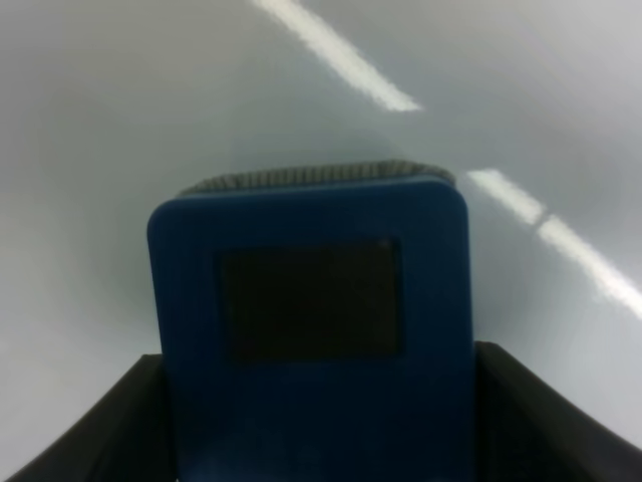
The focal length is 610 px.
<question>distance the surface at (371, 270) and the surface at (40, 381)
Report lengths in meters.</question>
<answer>0.082 m.</answer>
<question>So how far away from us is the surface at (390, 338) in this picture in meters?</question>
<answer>0.102 m.</answer>
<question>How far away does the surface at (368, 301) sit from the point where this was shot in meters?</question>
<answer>0.101 m.</answer>
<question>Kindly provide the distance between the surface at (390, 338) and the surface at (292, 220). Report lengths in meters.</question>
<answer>0.026 m.</answer>
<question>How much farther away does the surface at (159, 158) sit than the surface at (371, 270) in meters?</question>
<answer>0.027 m.</answer>
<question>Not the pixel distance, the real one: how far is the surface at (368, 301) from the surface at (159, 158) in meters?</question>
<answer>0.057 m.</answer>
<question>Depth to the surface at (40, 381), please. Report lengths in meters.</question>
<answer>0.135 m.</answer>
